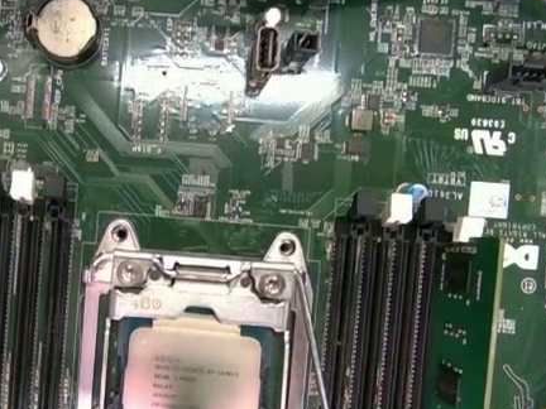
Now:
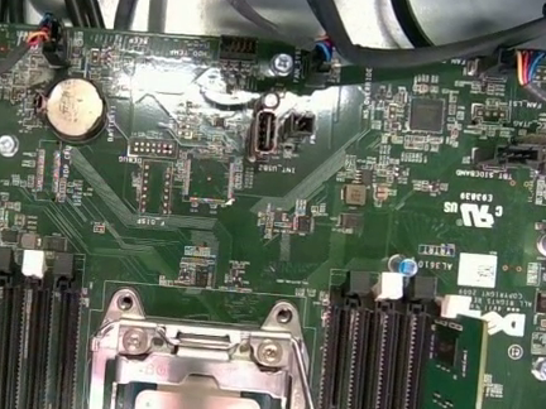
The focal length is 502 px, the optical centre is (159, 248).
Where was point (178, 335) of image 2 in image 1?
[176, 266]
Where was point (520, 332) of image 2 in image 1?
[533, 265]
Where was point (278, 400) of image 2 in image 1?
[281, 334]
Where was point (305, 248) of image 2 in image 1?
[308, 176]
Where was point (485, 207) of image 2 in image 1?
[498, 134]
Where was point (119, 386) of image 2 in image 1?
[113, 323]
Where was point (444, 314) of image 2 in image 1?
[456, 239]
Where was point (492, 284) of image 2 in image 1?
[504, 215]
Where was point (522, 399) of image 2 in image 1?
[535, 335]
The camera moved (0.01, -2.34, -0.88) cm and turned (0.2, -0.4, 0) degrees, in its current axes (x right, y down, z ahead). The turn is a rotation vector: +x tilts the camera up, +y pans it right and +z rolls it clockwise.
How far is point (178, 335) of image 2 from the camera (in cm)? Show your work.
In image 1: (176, 266)
Lens distortion: small
Without the rotation = (176, 266) rotated by (-0.2, 0.4, 0) degrees = (180, 268)
Parallax in y = 268 - 335 = -67 px
Pixels from centre = 268 - 248 = 20 px
Depth = (focal length * move down - pixels from centre * move ahead) / parallax = (502 * (-2.34) - 20 * (-0.88)) / (-67) = (-1174.68 - (-17.6)) / (-67) = -1157.08 / (-67) = 17.3 cm
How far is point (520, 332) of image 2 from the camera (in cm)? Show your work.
In image 1: (533, 265)
Lens distortion: too large to triangulate
Depth ≈ 17.4 cm
